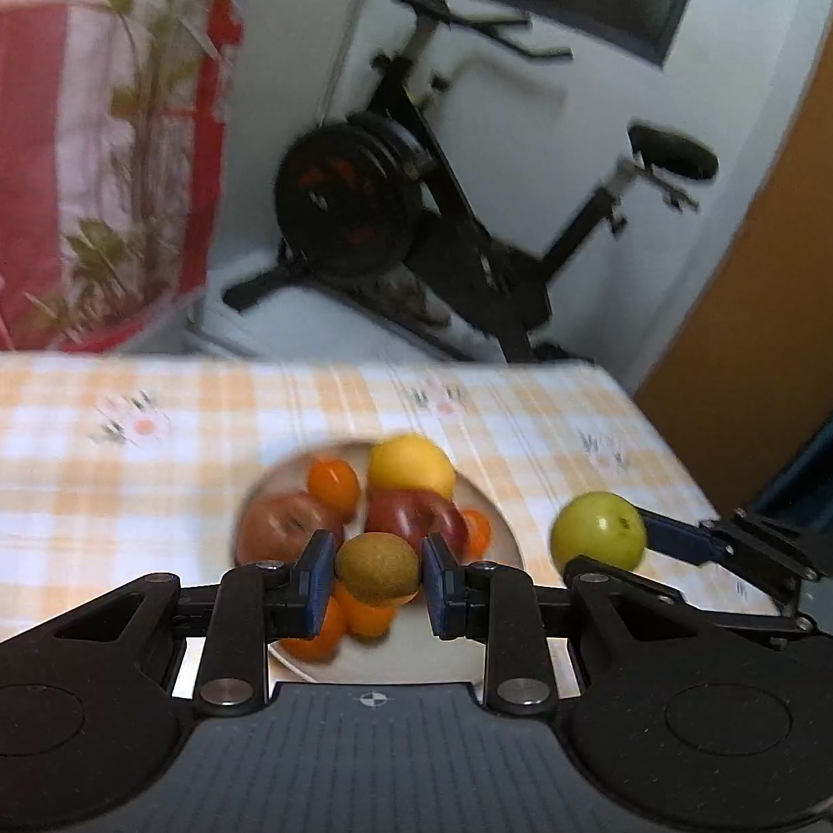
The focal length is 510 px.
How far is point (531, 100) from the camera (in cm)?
110.5
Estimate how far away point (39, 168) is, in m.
0.487
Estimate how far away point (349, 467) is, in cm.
34.7
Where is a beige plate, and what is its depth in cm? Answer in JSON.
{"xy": [409, 653], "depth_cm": 28.8}
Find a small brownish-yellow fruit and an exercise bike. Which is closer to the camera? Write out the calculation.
Small brownish-yellow fruit: pixel (376, 564), depth ≈ 14.7 cm
Exercise bike: pixel (353, 214), depth ≈ 125.0 cm
Depths: 14.7 < 125.0
Answer: small brownish-yellow fruit
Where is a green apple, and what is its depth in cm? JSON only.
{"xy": [600, 525], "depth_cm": 19.6}
